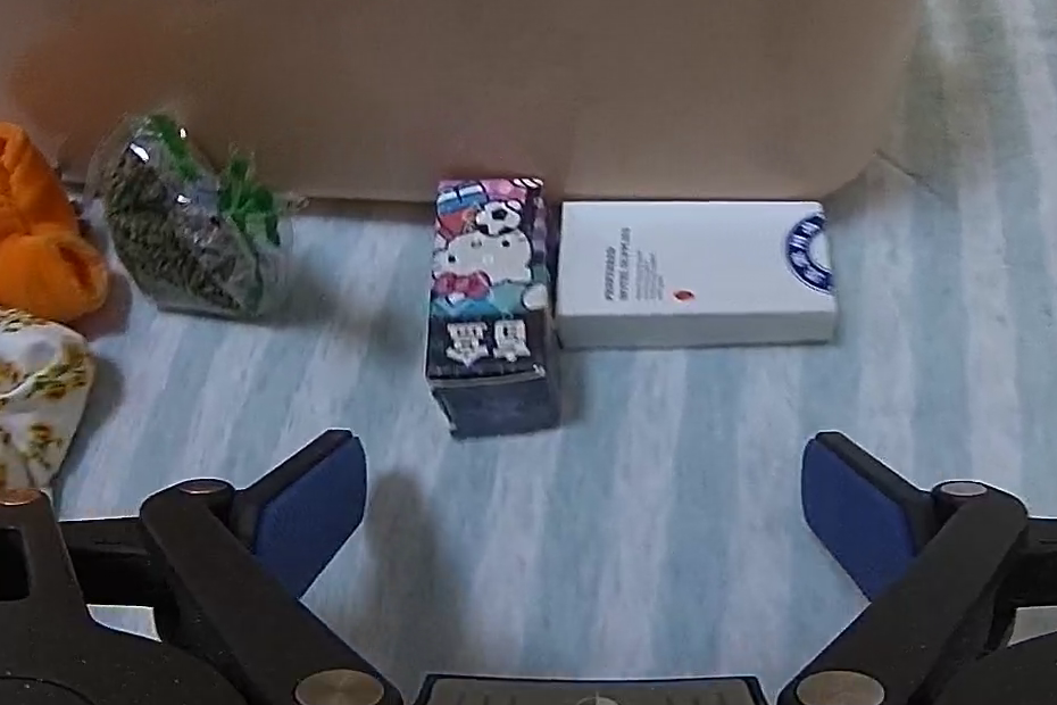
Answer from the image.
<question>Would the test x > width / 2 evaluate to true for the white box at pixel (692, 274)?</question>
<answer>yes</answer>
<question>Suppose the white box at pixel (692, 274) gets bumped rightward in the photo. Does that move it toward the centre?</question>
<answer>no</answer>
